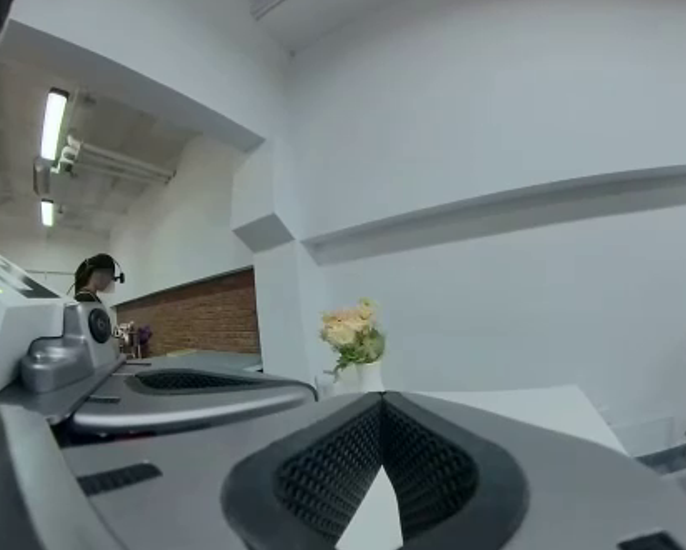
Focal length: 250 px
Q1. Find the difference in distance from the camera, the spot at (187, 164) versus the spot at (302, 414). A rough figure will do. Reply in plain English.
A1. 2.4 metres.

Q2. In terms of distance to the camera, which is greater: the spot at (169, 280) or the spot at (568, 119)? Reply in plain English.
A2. The spot at (169, 280) is deeper.

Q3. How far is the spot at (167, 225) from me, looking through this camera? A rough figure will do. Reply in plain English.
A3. That's 2.7 metres.

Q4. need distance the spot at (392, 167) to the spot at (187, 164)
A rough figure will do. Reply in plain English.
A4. They're about 2.5 metres apart.

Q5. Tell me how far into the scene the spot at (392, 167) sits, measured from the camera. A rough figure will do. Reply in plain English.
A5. I'd estimate 1.2 metres.

